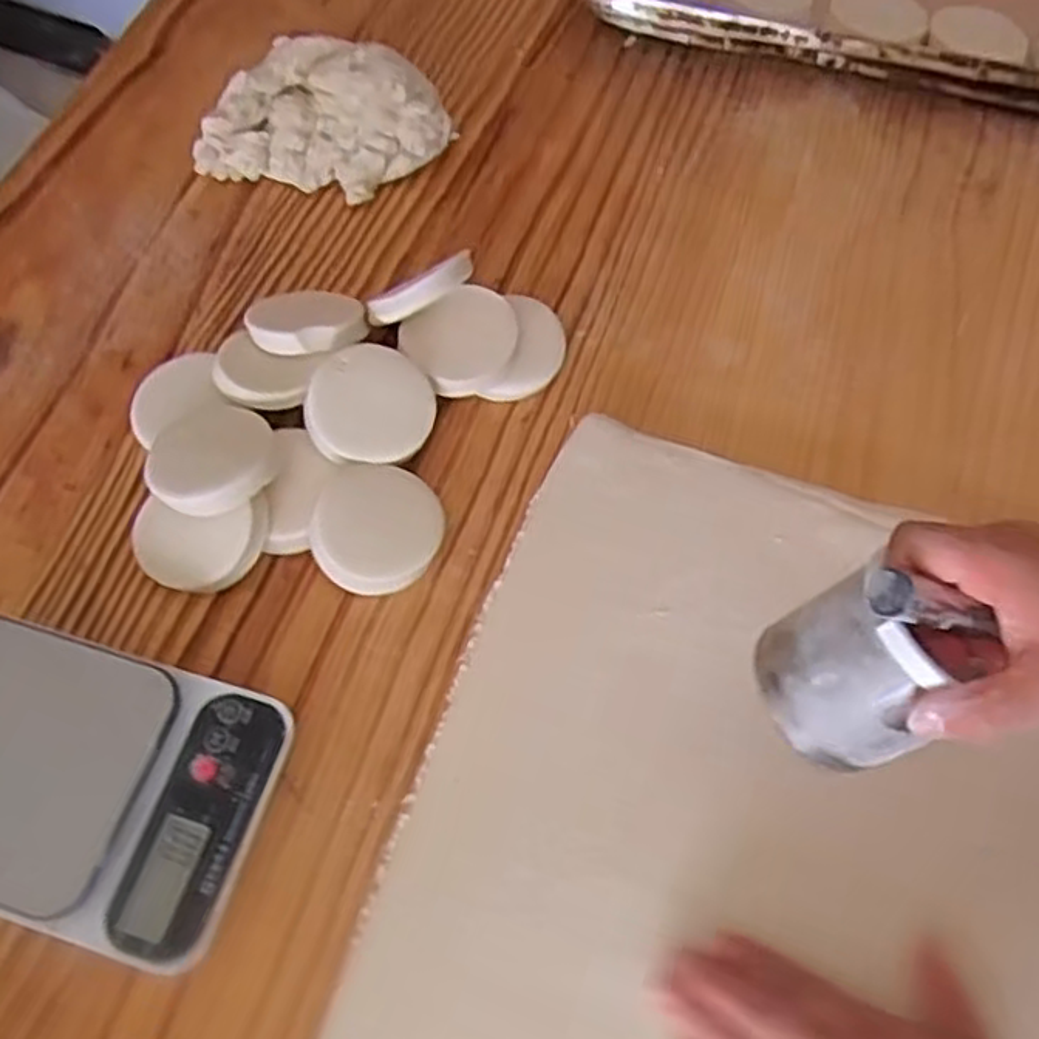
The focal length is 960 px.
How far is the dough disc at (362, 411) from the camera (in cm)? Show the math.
Opposite edges: (303, 403), (436, 403)
Real size: about 7.9 cm
Size in the image = 436 - 303 = 133 px
Depth = focal length * real size / size in the image = 960 * 7.9 / 133 = 57.0 cm
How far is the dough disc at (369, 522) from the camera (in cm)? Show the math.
Opposite edges: (309, 530), (445, 530)
Real size: about 7.9 cm
Size in the image = 445 - 309 = 136 px
Depth = focal length * real size / size in the image = 960 * 7.9 / 136 = 55.8 cm
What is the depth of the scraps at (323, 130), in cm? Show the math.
Opposite edges: (220, 95), (455, 137)
Real size: about 16.9 cm
Size in the image = sqrt((455 - 220)^2 + (137 - 95)^2) = 239 px
Depth = focal length * real size / size in the image = 960 * 16.9 / 239 = 67.9 cm
